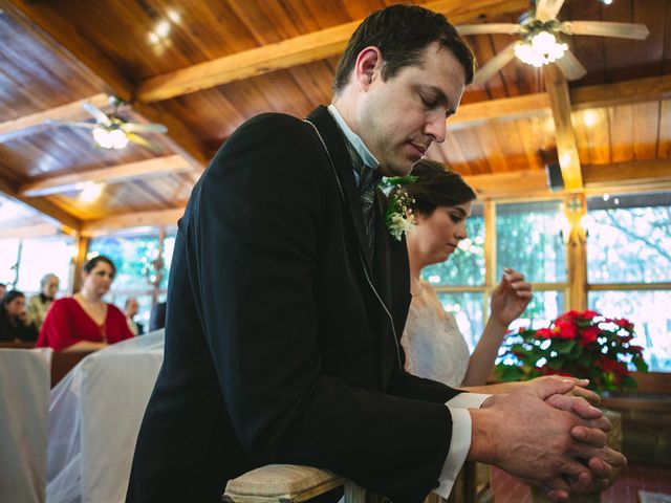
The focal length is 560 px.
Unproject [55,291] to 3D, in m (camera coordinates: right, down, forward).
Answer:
(-3.32, 0.48, 6.60)

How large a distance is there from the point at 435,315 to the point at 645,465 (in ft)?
14.2

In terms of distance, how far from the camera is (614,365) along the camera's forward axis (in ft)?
8.77

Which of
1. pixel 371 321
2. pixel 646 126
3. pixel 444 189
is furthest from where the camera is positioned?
pixel 646 126

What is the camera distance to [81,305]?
410 centimetres

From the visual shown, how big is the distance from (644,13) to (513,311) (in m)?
4.35

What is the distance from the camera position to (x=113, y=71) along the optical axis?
21.4 feet

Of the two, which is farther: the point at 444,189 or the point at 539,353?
the point at 539,353

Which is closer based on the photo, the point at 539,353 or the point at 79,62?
the point at 539,353

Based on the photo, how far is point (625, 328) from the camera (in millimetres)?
2738

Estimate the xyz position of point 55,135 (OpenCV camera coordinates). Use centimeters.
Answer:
(-445, -184, 885)

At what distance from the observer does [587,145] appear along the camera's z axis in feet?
22.8

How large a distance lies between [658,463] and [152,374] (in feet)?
16.3

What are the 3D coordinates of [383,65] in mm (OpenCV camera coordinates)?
(93, -363, 1088)

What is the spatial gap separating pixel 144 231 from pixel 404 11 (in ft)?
34.4

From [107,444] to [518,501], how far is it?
239 centimetres

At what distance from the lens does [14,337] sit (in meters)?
5.72

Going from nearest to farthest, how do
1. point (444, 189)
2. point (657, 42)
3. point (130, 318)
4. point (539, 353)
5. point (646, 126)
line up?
1. point (444, 189)
2. point (539, 353)
3. point (657, 42)
4. point (646, 126)
5. point (130, 318)

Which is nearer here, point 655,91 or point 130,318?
point 655,91

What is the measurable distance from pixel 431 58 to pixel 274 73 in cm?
581

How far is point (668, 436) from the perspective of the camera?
543 cm

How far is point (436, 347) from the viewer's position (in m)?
2.14

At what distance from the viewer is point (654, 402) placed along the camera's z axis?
5723 millimetres
